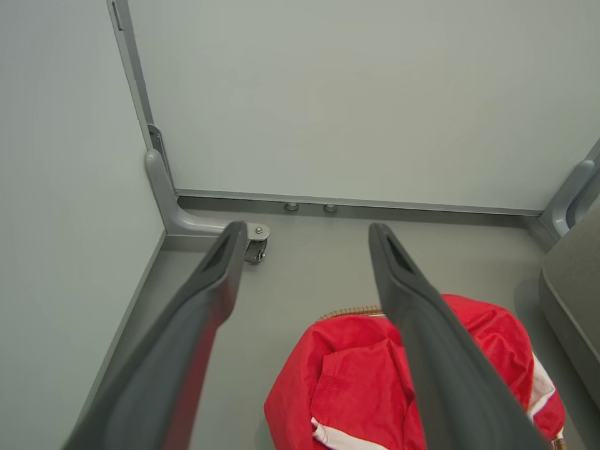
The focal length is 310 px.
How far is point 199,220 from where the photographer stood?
0.615 m

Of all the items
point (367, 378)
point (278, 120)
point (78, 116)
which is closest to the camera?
point (78, 116)

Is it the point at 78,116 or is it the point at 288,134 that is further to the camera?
the point at 288,134

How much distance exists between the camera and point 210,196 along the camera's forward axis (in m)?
0.725

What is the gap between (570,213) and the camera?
2.474 ft

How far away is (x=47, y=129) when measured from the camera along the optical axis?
28.9 centimetres

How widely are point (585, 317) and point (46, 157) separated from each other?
2.497 ft

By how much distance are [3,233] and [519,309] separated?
0.836 metres

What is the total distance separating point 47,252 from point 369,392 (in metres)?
0.390

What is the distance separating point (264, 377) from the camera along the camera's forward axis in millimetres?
507

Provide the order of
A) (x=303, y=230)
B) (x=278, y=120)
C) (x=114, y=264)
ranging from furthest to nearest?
(x=303, y=230) > (x=278, y=120) > (x=114, y=264)

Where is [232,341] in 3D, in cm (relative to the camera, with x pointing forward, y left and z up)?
(54.6, 11.7, -20.6)

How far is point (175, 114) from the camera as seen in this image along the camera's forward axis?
0.584m

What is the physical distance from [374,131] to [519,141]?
319 millimetres

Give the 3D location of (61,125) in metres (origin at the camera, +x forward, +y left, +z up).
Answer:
(0.307, 0.248, 0.104)

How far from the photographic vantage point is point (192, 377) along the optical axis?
0.067 meters

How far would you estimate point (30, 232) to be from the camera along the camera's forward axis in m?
0.280

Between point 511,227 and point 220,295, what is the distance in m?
0.968

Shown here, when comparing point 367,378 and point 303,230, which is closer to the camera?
point 367,378

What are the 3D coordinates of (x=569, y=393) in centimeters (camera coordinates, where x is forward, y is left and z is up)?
(51.7, -47.2, -29.6)

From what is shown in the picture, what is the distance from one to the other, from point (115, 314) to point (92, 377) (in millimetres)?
86

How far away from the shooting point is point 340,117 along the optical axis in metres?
0.596

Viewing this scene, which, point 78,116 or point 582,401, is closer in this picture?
point 78,116
